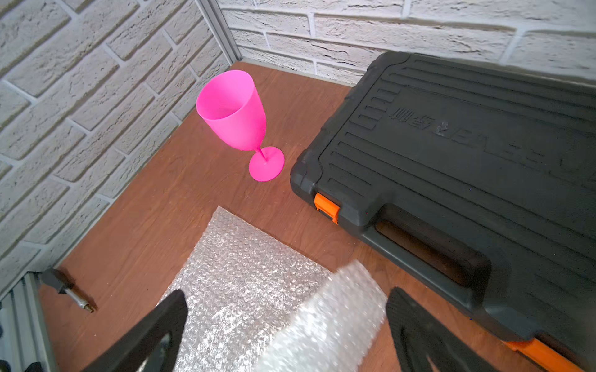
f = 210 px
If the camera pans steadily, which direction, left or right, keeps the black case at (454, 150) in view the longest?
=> right
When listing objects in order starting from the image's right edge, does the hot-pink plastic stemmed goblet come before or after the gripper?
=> after
